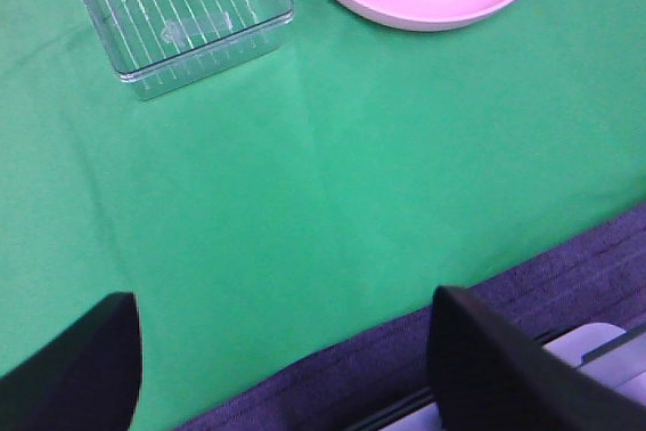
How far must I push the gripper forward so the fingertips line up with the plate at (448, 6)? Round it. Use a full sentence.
Measured along the approach axis, the fingertips are short of the plate at (448, 6) by 37 cm.
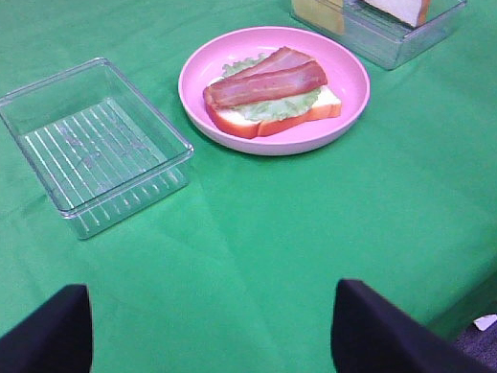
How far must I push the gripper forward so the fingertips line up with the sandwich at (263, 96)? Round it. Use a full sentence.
Measured along the approach axis, the fingertips are short of the sandwich at (263, 96) by 41 cm.
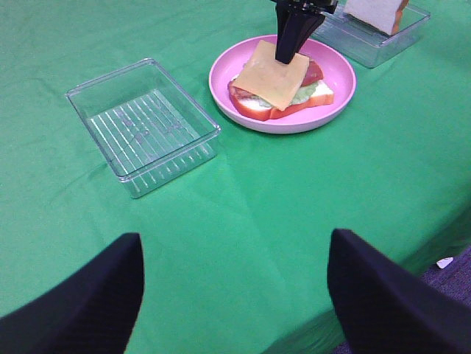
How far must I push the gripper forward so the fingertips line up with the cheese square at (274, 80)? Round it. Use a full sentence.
Measured along the approach axis, the fingertips are short of the cheese square at (274, 80) by 40 cm.
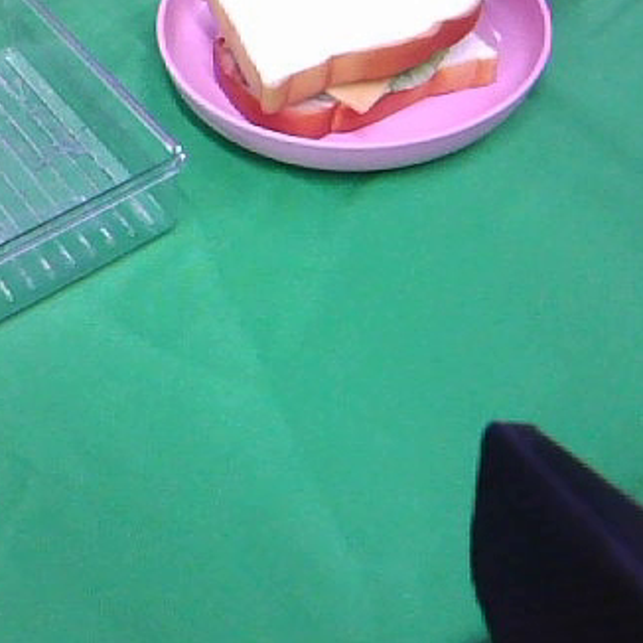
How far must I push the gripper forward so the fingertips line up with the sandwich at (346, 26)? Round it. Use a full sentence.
Measured along the approach axis, the fingertips are short of the sandwich at (346, 26) by 39 cm.
